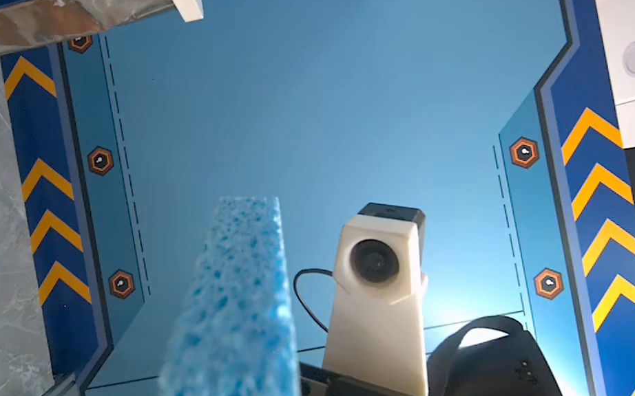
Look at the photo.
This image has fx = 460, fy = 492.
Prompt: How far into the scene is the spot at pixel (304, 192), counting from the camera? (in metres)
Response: 0.761 metres, roughly.

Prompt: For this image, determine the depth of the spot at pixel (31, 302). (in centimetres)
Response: Maybe 62.6 centimetres.

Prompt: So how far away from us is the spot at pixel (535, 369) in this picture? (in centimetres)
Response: Somewhere near 27.2 centimetres.

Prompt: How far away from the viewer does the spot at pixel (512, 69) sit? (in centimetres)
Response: 79.0 centimetres or so.

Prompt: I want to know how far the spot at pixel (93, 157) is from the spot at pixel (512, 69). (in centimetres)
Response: Around 69.0 centimetres.

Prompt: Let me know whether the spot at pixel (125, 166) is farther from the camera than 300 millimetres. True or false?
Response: True.

